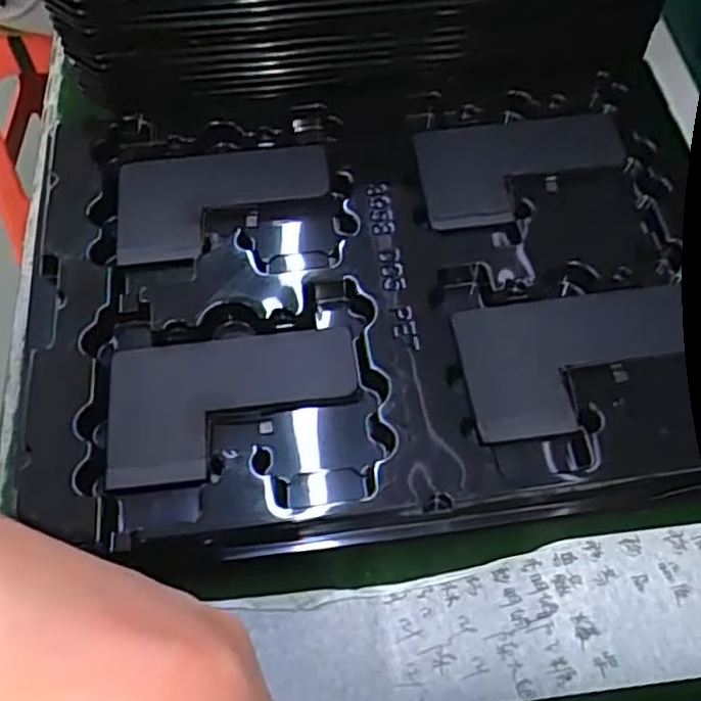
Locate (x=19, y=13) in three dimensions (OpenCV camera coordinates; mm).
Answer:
(-354, -361, 780)

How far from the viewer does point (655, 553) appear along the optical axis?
26.4 cm

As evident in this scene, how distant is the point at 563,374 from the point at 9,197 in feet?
3.706

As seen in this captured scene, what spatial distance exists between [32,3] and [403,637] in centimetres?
76.1

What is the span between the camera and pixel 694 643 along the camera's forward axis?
0.816 ft

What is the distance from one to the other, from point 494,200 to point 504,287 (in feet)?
0.158

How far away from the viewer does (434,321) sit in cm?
29.3

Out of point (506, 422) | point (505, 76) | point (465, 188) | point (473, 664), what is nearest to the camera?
point (473, 664)

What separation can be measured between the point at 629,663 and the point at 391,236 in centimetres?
18.4

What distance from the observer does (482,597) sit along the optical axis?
258 mm

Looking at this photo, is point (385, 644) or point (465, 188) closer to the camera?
point (385, 644)

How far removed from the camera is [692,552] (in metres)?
0.264

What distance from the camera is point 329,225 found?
31.7 centimetres

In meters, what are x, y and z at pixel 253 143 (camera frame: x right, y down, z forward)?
(-0.045, -0.097, 0.343)

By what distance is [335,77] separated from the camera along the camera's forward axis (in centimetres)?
37.2

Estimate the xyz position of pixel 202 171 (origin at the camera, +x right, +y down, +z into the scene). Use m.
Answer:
(-0.068, -0.083, 0.337)

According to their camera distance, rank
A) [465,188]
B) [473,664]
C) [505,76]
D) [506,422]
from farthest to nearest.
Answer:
[505,76] → [465,188] → [506,422] → [473,664]

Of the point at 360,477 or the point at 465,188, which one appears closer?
the point at 360,477

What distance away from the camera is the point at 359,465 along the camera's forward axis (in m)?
0.270

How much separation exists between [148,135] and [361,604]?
0.768 feet

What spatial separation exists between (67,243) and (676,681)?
0.930 feet

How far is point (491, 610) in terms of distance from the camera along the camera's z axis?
10.06 inches
